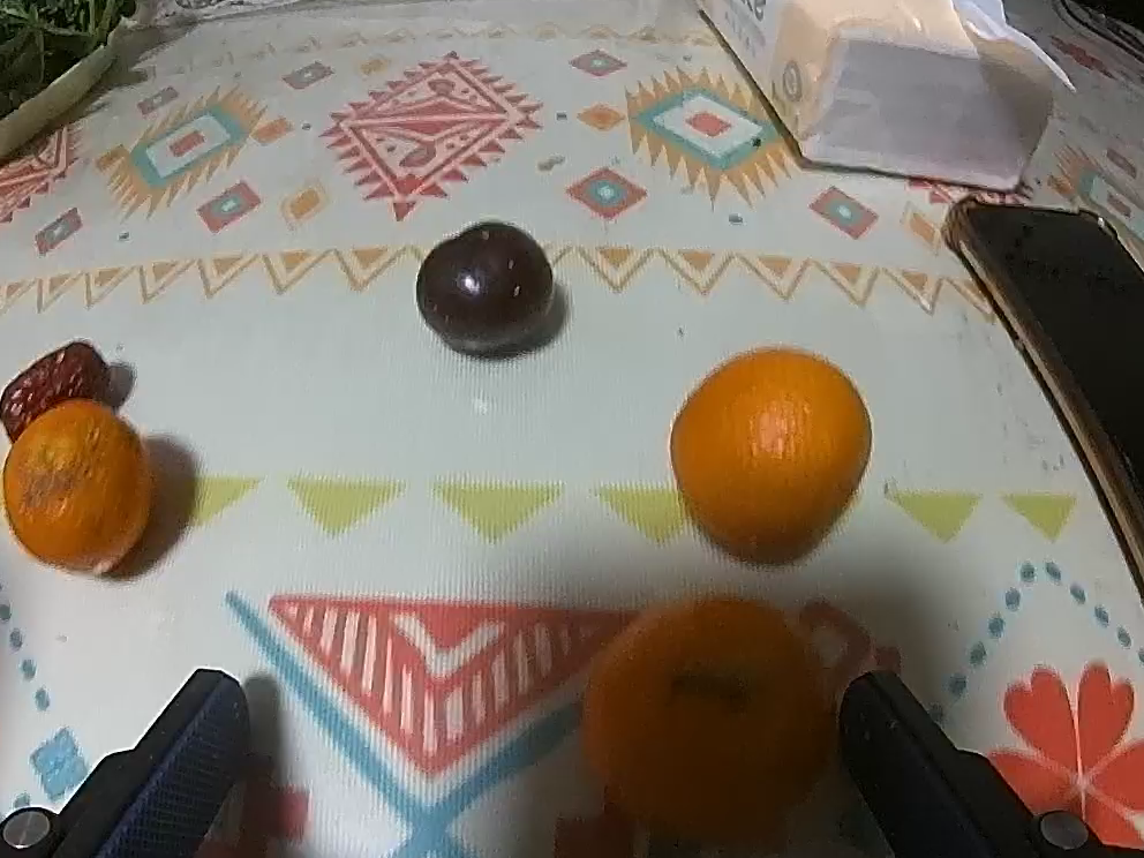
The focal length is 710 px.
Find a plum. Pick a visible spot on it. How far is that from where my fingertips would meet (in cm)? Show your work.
Where the fingertips would meet: pixel (548, 668), depth: about 12.9 cm
Plum: pixel (483, 299), depth: about 14.2 cm
Forward = object depth - fingertip depth = 14.2 - 12.9 = 1.3 cm
Right of the fingertips: about -1.3 cm
Down from the fingertips: about -7.2 cm
Total distance = sqrt(forward^2 + right^2 + down^2) = sqrt(1.3^2 + (-1.3)^2 + (-7.2)^2) = 7.4 cm
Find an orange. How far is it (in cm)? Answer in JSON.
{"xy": [709, 715], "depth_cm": 8.5}
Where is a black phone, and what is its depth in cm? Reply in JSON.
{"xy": [1143, 428], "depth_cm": 13.1}
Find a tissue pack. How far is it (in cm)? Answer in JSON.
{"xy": [864, 45], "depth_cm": 15.8}
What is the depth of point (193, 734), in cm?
8.9
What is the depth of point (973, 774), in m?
0.07
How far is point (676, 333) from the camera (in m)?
0.16
